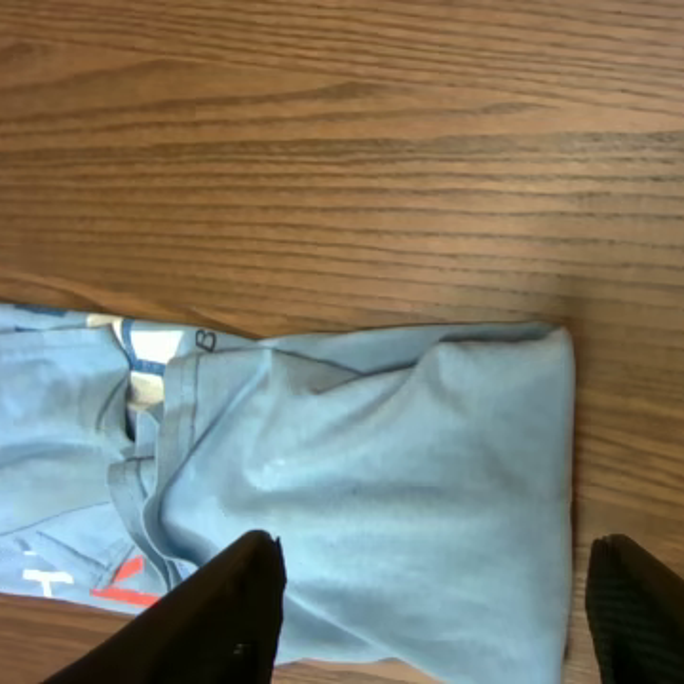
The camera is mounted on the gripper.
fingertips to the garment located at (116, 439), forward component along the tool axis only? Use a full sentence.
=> In the pointing direction, the distance still to close between the jaws and the garment is 19 cm.
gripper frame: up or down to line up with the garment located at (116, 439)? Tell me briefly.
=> You'd move down.
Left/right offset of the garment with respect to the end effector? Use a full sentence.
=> With respect to the gripper tips, the lateral displacement of the garment is 16 cm left.
